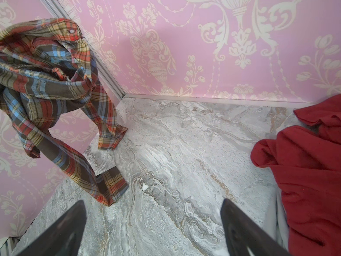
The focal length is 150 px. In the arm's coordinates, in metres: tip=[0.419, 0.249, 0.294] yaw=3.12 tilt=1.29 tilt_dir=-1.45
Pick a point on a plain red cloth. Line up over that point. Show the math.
Plain red cloth: at (315, 166)
Spot straight below the gripper: (217, 255)
Gap right in the picture ≈ 0.179 m
Gap up in the picture ≈ 0.081 m
Picture right, in the arm's axes = (cos(yaw), sin(yaw)) = (cos(3.12), sin(3.12)) = (-1.000, 0.022)
Picture up, in the arm's axes = (-sin(yaw), cos(yaw)) = (-0.022, -1.000)
Move = gap right × picture right + gap up × picture up = 0.179 × (-1.000, 0.022) + 0.081 × (-0.022, -1.000) = (-0.181, -0.077) m
Target = tip + move = (0.419, 0.249) + (-0.181, -0.077) = (0.238, 0.172) m
Distance to move = √((-0.181)² + (-0.077)²) = 0.197 m
Lined up before the move (within 0.02 m)? 0.197 ≥ 0.02, so no
